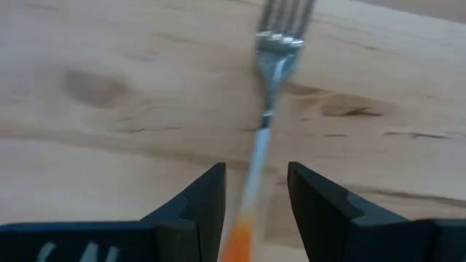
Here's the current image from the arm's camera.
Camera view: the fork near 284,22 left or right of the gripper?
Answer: right
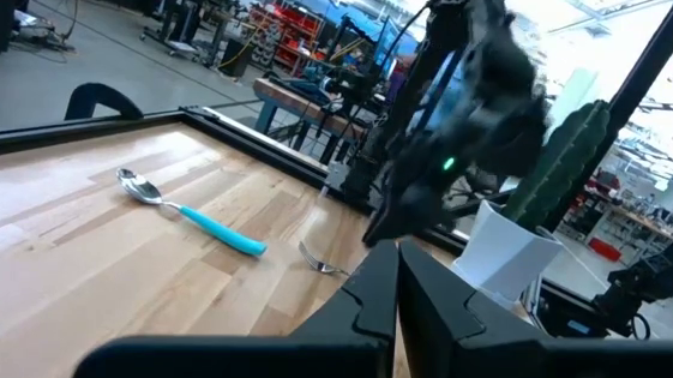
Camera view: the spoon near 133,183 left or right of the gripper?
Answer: left
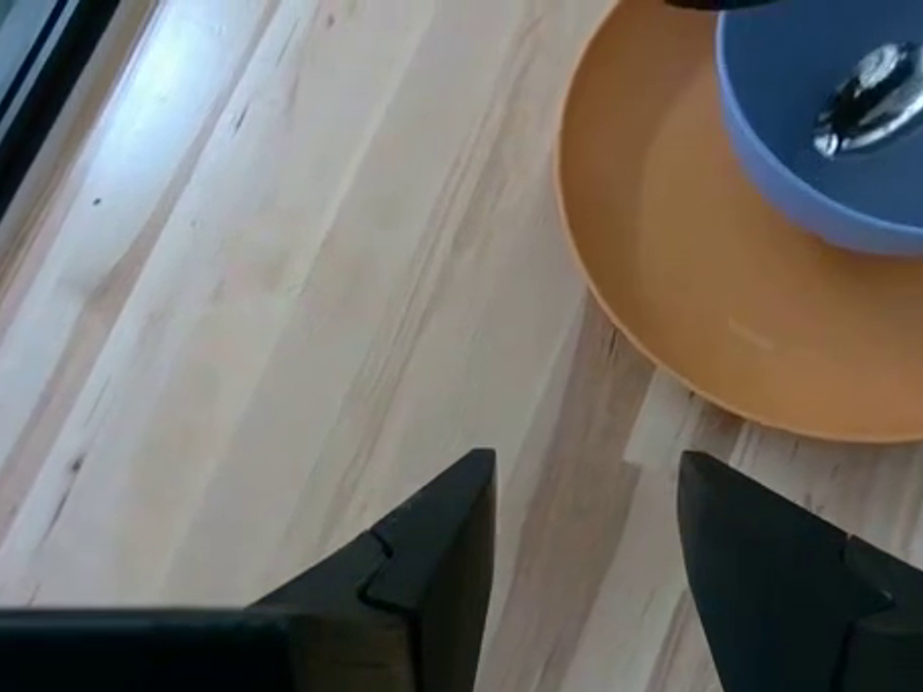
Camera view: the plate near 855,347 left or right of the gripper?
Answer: right
